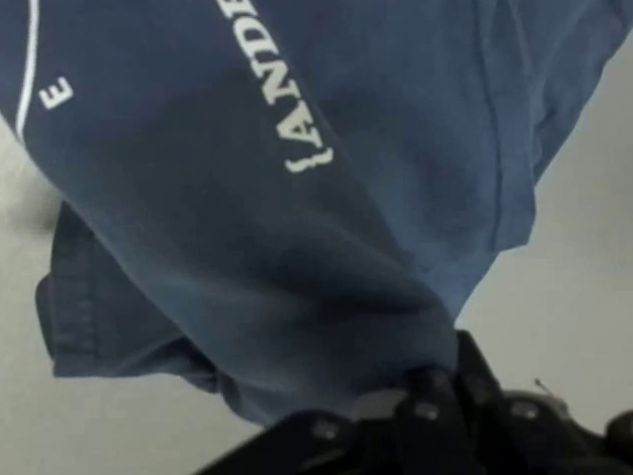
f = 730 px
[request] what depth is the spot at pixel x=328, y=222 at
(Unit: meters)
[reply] It's 0.168 meters away.
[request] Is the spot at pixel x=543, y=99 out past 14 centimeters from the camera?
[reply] Yes.
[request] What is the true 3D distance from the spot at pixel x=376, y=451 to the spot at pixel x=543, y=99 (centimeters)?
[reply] They're about 24.6 centimeters apart.
